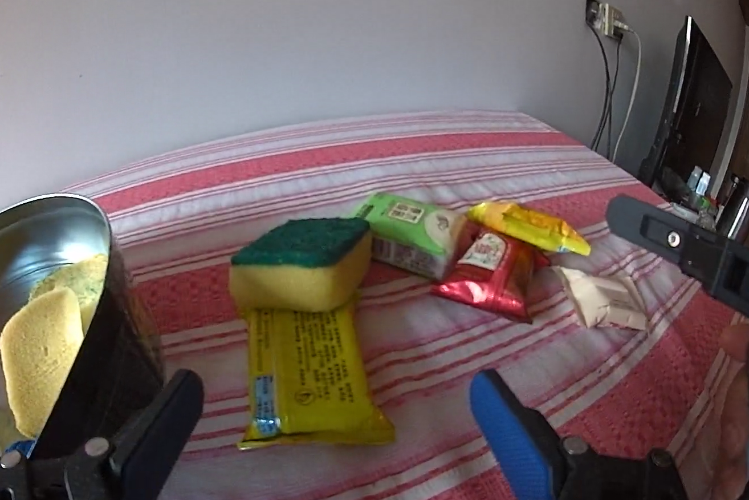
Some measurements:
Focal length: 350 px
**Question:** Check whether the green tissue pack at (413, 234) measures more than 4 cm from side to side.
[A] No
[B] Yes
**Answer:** [B]

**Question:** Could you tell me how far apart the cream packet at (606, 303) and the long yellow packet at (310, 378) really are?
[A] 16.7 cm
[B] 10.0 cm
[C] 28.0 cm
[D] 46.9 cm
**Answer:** [A]

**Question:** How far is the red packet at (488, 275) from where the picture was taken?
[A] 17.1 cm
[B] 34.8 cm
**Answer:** [A]

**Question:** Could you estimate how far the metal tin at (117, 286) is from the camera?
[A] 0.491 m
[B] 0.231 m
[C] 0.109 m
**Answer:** [C]

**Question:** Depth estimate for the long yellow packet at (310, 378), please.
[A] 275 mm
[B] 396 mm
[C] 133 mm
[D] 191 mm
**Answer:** [C]

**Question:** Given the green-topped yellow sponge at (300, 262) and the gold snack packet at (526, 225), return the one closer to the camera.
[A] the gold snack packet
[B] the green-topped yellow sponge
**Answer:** [B]

